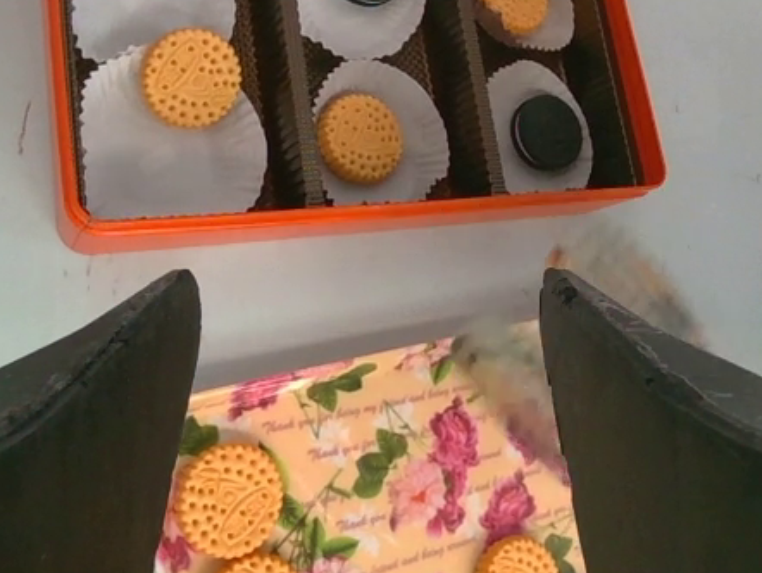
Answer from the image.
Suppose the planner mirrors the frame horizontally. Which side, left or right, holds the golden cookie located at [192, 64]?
Right

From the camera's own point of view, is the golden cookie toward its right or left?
Left

